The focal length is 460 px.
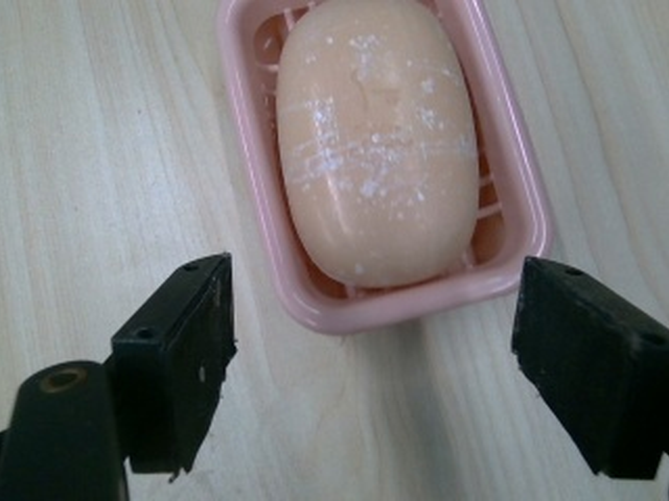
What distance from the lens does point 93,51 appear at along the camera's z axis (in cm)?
18.3

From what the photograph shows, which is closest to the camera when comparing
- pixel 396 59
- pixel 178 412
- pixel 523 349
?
pixel 178 412

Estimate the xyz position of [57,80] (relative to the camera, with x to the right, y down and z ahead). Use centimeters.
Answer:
(-11.3, -6.9, 18.2)

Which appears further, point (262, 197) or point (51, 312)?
point (51, 312)

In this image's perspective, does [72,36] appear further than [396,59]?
Yes

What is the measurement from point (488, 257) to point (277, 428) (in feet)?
0.31

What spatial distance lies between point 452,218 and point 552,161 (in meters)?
0.07

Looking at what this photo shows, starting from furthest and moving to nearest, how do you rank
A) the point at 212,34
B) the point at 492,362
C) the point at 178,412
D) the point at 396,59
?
the point at 212,34 > the point at 492,362 > the point at 396,59 > the point at 178,412

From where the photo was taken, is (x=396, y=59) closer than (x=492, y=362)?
Yes

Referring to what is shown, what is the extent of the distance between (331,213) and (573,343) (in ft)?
0.23

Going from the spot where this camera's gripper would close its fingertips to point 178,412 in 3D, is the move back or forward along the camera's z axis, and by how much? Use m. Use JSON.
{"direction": "back", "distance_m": 0.045}

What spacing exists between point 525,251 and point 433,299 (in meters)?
0.03

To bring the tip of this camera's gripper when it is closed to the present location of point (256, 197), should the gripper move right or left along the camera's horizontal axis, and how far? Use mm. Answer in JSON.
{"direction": "left", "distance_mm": 31}

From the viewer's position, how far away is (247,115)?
0.14 m

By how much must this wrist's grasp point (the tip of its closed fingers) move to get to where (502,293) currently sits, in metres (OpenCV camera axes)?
(0.041, 0.006, 0.019)

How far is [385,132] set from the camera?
12.6cm

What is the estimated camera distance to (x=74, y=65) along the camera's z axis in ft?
0.60

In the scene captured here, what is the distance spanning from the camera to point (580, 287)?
0.260ft

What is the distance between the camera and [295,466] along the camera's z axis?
0.523 feet

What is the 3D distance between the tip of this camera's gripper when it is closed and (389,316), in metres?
0.02

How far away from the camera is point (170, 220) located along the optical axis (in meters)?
0.17

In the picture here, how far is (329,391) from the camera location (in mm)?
162

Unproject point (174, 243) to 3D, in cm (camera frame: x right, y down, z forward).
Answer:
(-6.1, -0.3, 17.1)

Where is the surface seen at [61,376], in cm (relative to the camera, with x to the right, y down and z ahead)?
(-3.9, 1.8, 6.4)

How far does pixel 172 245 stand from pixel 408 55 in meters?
0.11

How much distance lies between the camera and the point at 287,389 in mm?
163

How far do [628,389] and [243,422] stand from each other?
0.13 metres
